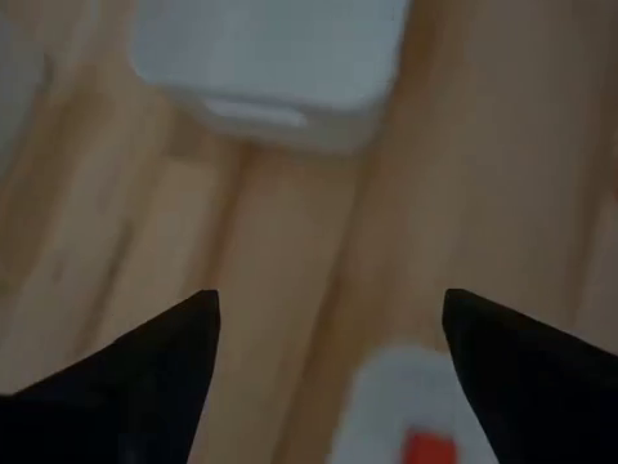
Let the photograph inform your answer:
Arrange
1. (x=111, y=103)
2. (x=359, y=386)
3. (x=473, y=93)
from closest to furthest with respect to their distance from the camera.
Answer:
(x=359, y=386)
(x=473, y=93)
(x=111, y=103)

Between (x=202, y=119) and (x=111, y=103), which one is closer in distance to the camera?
(x=202, y=119)

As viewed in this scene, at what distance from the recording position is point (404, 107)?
0.936ft

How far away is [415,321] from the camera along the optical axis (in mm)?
258

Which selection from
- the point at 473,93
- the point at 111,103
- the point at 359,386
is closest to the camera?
the point at 359,386

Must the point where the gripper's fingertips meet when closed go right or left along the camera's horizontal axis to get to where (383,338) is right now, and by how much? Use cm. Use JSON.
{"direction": "right", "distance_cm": 3.9}

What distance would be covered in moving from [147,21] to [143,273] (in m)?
0.16

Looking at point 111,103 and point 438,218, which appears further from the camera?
point 111,103

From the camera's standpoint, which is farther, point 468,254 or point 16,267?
point 16,267

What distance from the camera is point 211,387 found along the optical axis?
0.27m

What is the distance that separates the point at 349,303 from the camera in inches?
10.42

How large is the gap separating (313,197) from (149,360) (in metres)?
0.22

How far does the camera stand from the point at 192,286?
0.917 ft

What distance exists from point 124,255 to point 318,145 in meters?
0.16

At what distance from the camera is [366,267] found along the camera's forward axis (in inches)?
10.55

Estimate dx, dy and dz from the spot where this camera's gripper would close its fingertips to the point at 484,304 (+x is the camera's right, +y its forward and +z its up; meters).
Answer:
(0.033, -0.016, 0.004)

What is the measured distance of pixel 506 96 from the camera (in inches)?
10.97

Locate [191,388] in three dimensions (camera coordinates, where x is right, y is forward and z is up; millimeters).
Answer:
(-24, 85, -32)

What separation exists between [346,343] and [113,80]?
26.3 cm

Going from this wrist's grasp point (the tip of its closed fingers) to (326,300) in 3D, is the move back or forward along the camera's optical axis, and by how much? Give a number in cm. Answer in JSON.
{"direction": "forward", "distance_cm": 15.7}

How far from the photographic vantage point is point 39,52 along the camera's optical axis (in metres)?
0.32

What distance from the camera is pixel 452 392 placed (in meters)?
0.25

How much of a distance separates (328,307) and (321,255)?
0.03 metres

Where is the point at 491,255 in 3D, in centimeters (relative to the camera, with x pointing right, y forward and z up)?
(11.2, 26.0, -1.5)

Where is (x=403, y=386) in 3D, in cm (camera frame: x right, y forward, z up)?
(5.7, 25.1, -9.2)

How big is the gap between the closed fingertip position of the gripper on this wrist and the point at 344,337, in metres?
0.16

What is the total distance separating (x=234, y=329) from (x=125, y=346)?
204 millimetres
